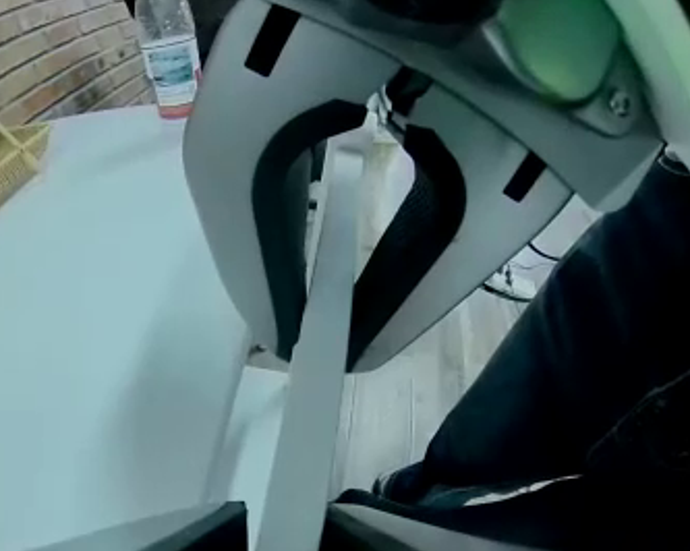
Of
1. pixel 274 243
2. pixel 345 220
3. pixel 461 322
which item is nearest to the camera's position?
pixel 274 243

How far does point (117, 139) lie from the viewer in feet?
1.217

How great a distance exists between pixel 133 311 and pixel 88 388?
0.066 metres

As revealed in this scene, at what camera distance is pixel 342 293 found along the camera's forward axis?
0.124 meters

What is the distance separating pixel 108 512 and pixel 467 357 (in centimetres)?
117.7

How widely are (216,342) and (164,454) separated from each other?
81mm

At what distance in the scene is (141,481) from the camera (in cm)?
12.4

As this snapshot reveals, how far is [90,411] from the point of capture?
14.2cm

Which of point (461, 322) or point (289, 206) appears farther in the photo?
point (461, 322)

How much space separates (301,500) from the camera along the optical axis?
0.251 ft

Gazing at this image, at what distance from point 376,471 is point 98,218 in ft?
2.928

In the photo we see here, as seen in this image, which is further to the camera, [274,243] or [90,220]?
[90,220]

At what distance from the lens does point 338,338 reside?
0.356 feet

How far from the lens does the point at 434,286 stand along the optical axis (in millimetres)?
105

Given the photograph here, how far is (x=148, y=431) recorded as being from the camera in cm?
14.4

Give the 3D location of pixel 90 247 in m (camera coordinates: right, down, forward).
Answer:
(-0.227, -0.038, 0.233)

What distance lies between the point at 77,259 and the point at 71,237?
4.0 centimetres

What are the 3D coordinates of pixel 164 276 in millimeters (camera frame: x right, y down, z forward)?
(-140, -4, 224)

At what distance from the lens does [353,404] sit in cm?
91.6

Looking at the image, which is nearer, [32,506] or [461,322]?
[32,506]

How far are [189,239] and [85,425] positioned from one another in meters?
0.174

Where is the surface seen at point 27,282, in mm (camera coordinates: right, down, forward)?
(-277, -11, 196)

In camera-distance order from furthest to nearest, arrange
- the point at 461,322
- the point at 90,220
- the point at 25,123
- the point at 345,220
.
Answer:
the point at 461,322
the point at 25,123
the point at 90,220
the point at 345,220
